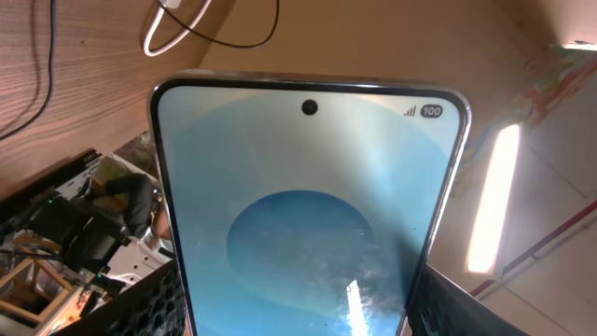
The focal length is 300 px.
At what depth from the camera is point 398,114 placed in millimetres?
70

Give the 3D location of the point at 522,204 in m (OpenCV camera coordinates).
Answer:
(1.492, 0.239, 1.996)

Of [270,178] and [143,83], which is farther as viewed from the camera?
[143,83]

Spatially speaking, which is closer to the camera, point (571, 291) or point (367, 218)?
point (367, 218)

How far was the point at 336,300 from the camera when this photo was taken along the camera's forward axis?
93mm

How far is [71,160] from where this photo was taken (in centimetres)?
52.4

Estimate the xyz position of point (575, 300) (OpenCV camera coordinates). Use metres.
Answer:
(1.912, 0.908, 2.077)

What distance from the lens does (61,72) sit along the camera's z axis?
357 mm

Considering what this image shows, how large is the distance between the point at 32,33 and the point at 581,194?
2.64m

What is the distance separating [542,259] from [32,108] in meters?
2.67

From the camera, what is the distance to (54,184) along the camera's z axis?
48.0 cm

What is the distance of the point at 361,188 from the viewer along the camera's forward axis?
0.08 m

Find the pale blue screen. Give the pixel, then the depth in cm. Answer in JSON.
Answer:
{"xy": [308, 215], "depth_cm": 8.1}

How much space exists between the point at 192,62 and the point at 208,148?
81.3 cm

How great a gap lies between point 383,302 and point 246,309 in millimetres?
43

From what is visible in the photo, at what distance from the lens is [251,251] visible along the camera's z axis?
0.09 m

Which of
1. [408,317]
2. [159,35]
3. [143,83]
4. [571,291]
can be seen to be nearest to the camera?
[408,317]

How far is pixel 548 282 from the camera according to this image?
2.07m
